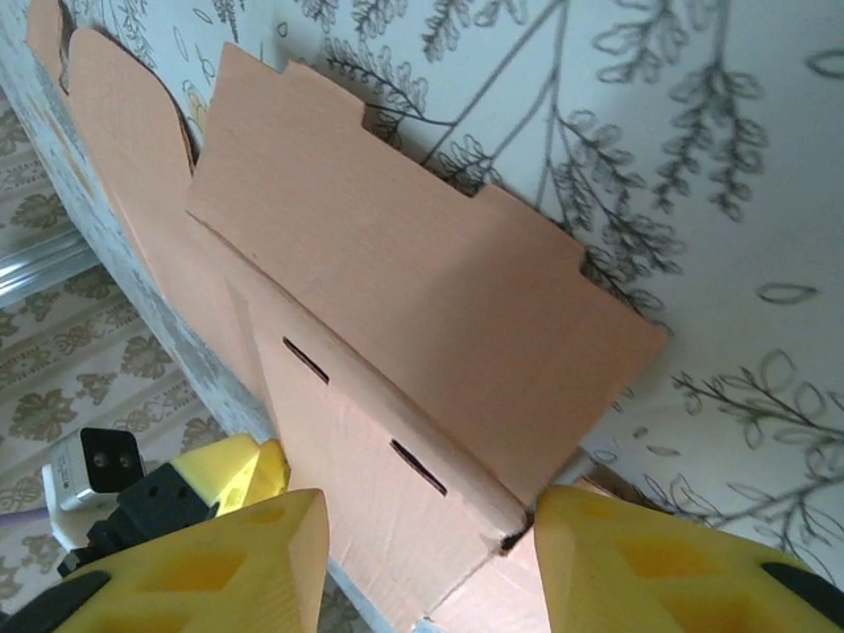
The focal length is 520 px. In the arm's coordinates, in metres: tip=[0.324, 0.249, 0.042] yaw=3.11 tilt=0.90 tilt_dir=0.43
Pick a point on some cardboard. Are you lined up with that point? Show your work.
Cardboard: at (431, 352)
Spot straight below the gripper: (483, 466)
Gap right in the image: about -0.018 m
Gap up in the image: about 0.016 m
Image right, in the arm's axes = (cos(yaw), sin(yaw)) = (cos(3.11), sin(3.11)) = (-1.000, 0.032)
Image up, in the arm's axes = (-sin(yaw), cos(yaw)) = (-0.032, -1.000)
Move = gap right * image right + gap up * image up = -0.018 * (-1.000, 0.032) + 0.016 * (-0.032, -1.000) = (0.017, -0.017) m
Target = tip + move = (0.324, 0.249) + (0.017, -0.017) = (0.341, 0.232) m
Distance to move = sqrt(0.017^2 + (-0.017)^2) = 0.024 m
Lined up (within 0.02 m)? 0.024 >= 0.02, so no
